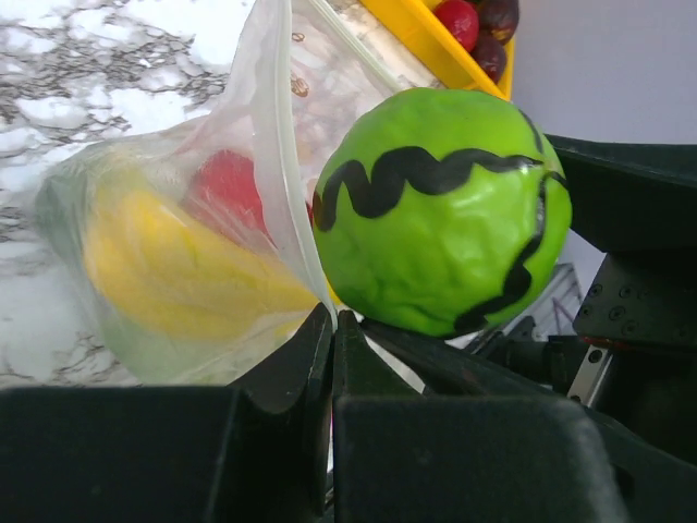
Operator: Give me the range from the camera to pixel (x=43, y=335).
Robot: ~10.9 in.
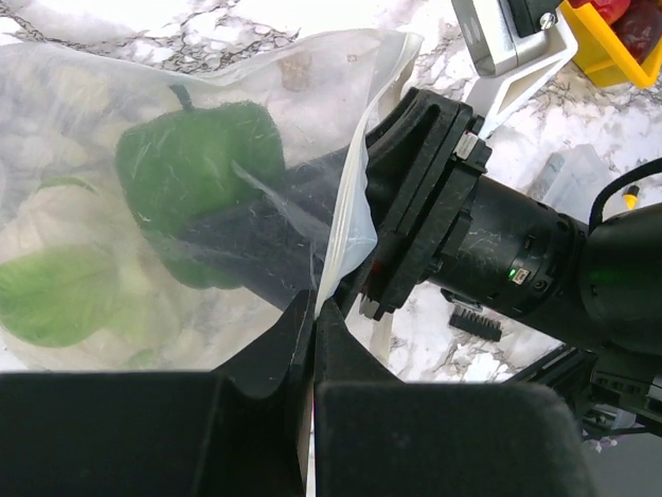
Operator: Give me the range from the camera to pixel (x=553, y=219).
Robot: ~7.1 in.
